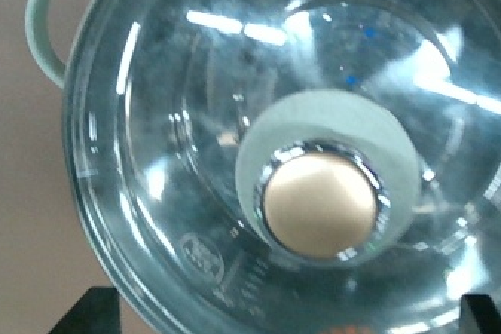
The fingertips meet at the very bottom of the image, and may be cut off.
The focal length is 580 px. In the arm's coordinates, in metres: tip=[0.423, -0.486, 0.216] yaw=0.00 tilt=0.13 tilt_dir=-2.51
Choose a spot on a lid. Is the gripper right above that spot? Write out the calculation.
Lid: at (347, 95)
Spot straight below the gripper: (345, 146)
Error right in the image ≈ 0.013 m
Error up in the image ≈ 0.058 m
Image right, in the arm's axes = (cos(yaw), sin(yaw)) = (cos(0.00), sin(0.00)) = (1.000, 0.000)
Image up, in the arm's axes = (-sin(yaw), cos(yaw)) = (0.000, 1.000)
Move = error right × image right + error up × image up = 0.013 × (1.000, 0.000) + 0.058 × (0.000, 1.000) = (0.013, 0.058) m
New position = tip + move = (0.423, -0.486) + (0.013, 0.058) = (0.436, -0.428) m
Distance to move = √(0.013² + 0.058²) = 0.059 m
Lined up (within 0.02 m)? 0.059 ≥ 0.02, so no
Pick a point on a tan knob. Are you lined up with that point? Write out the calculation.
Tan knob: at (320, 210)
Spot straight below the gripper: (345, 146)
Error right in the image ≈ 0.006 m, ignoring height (the point only appears left of the landing spot because of the viewpoint)
Error up in the image ≈ 0.025 m, ignoring height (the point only appears below the landing spot because of the viewpoint)
Image right, in the arm's axes = (cos(yaw), sin(yaw)) = (cos(0.00), sin(0.00)) = (1.000, 0.000)
Image up, in the arm's axes = (-sin(yaw), cos(yaw)) = (0.000, 1.000)
Move = error right × image right + error up × image up = 0.006 × (1.000, 0.000) + 0.025 × (0.000, 1.000) = (0.006, 0.025) m
New position = tip + move = (0.423, -0.486) + (0.006, 0.025) = (0.429, -0.461) m
Distance to move = √(0.006² + 0.025²) = 0.026 m
Lined up (within 0.02 m)? 0.026 ≥ 0.02, so no
